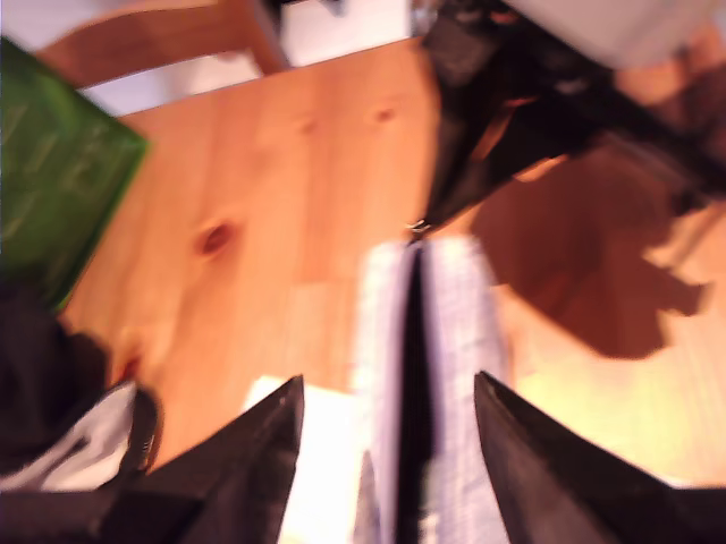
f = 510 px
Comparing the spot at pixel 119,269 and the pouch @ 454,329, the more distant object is the spot at pixel 119,269.
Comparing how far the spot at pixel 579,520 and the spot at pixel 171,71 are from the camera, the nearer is the spot at pixel 579,520.
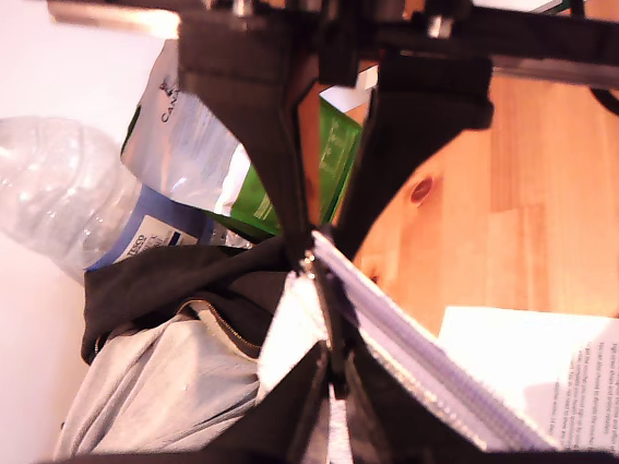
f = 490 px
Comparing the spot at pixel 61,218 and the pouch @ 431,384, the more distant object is the spot at pixel 61,218.
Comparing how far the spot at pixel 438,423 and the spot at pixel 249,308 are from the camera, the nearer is the spot at pixel 438,423.
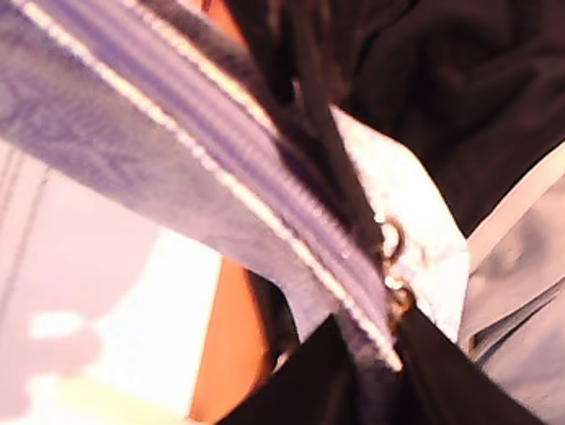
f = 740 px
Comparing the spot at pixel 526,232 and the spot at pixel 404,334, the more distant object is the spot at pixel 526,232.
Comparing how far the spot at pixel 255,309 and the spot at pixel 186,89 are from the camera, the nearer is the spot at pixel 186,89.
